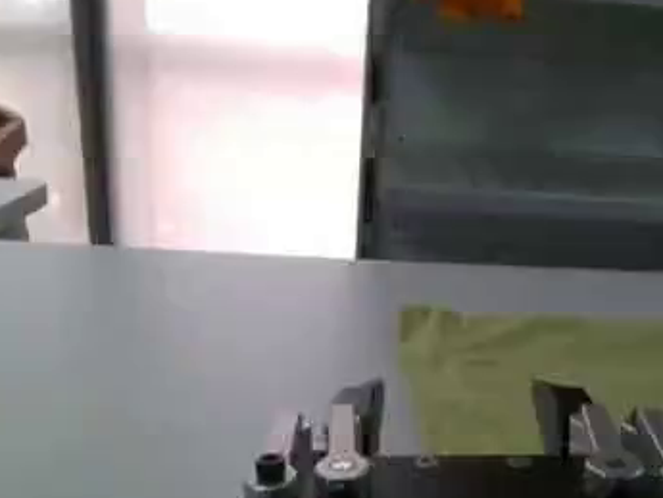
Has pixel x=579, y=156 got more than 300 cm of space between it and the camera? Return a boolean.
False
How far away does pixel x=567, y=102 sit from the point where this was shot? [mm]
About 1352 mm.
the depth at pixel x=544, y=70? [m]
About 1.335 m.
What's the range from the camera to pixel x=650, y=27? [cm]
About 128.8 cm.
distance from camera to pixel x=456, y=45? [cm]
About 133.2 cm.
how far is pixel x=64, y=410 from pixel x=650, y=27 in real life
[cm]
About 138.1 cm.
